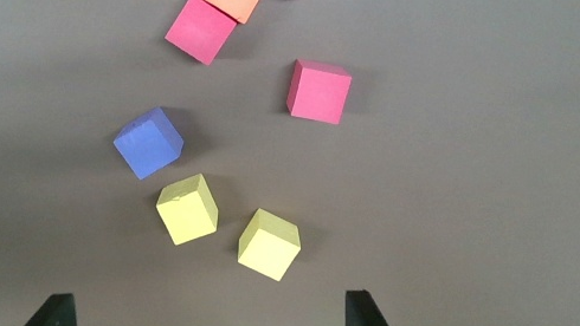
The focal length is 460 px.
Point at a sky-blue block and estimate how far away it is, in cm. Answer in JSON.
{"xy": [150, 143], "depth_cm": 55.8}
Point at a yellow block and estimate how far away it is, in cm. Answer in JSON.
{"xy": [187, 208], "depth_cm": 58.8}
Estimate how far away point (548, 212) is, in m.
0.644
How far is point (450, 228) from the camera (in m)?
0.655
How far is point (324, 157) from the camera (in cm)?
62.5
